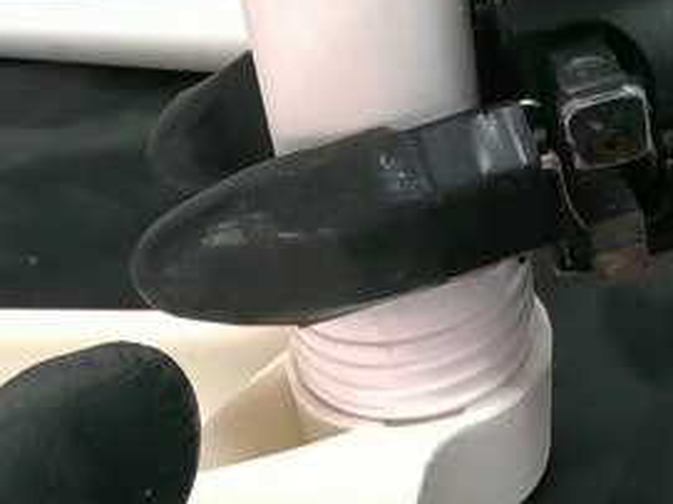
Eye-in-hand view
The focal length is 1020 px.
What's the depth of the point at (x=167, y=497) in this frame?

Its depth is about 9.6 cm.

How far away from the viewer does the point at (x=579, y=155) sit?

It's roughly 15.1 cm from the lens.

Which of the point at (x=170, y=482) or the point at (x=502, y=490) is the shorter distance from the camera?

the point at (x=170, y=482)

